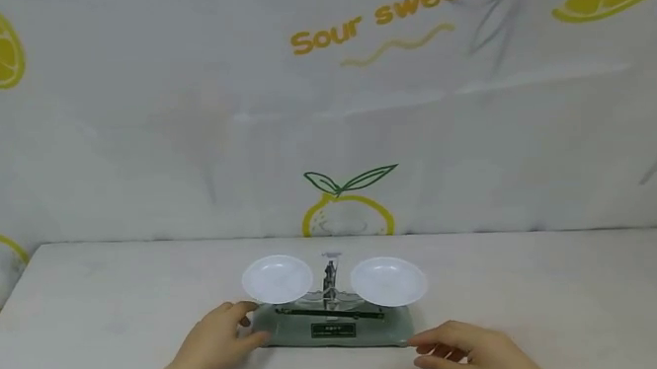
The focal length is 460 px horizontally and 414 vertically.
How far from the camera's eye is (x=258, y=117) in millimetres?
548

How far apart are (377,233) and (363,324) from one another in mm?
189

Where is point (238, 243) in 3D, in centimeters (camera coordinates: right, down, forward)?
(-14.1, 10.4, 72.5)

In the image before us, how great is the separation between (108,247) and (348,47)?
50.9 cm

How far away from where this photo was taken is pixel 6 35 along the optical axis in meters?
0.433

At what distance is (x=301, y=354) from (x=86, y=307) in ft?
1.104

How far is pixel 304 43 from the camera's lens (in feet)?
1.590

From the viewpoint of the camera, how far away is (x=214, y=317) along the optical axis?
1.601 ft

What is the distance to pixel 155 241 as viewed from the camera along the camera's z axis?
723 millimetres

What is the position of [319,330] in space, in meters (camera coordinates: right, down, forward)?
(-0.009, 0.199, 0.557)

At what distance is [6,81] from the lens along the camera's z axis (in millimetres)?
474

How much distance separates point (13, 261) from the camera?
65.5 centimetres

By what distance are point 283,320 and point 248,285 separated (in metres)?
0.080

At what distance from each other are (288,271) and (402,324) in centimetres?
15.5

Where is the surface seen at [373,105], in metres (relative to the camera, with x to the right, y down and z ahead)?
(0.045, -0.094, 0.550)

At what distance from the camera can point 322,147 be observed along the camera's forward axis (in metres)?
0.588

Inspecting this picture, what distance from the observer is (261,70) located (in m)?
0.504

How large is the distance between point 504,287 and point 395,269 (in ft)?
0.554
